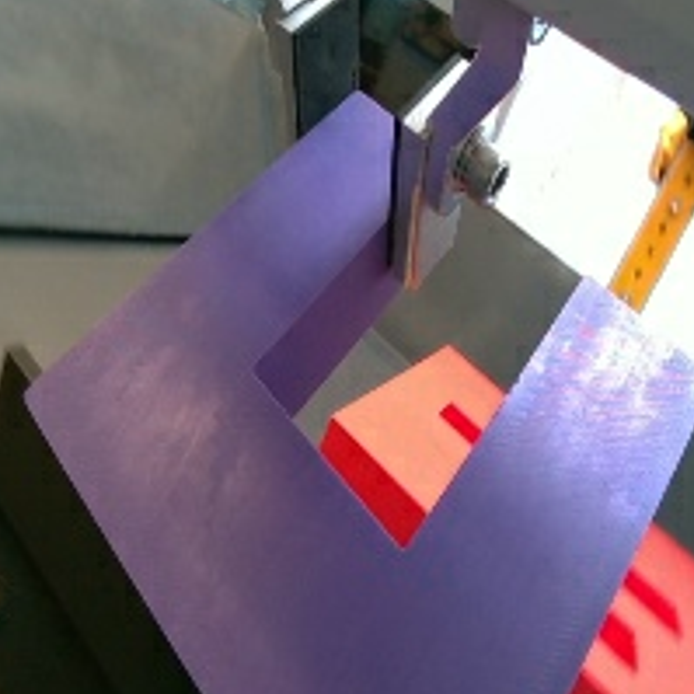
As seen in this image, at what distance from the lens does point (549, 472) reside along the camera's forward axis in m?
0.15

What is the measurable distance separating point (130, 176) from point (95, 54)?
2.96 inches

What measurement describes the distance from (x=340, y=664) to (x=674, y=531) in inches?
18.35

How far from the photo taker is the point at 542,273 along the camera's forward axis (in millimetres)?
532

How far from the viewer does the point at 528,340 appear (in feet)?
1.76

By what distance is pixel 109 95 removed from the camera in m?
0.42

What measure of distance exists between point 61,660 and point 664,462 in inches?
7.43

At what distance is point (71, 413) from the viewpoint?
15.2 cm

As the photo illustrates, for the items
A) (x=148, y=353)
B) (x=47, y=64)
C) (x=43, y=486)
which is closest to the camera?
(x=148, y=353)

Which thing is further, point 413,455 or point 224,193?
point 224,193

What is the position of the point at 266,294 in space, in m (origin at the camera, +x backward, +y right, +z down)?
(-0.171, -0.025, -0.013)

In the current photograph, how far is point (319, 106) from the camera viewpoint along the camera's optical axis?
203 millimetres

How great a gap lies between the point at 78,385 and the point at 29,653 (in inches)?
2.76

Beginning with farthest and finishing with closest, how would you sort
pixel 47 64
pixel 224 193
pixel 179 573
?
pixel 224 193, pixel 47 64, pixel 179 573

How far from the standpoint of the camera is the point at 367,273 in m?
0.19

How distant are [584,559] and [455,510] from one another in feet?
0.11

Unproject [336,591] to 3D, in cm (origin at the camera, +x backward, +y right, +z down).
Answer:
(-13.6, -0.3, 4.5)

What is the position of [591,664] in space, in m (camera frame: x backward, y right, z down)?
(-0.243, 0.107, 0.105)

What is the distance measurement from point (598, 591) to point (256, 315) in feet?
0.36

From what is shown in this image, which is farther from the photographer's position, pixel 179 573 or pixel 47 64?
pixel 47 64

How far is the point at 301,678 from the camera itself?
0.419 feet

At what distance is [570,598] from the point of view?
136 mm
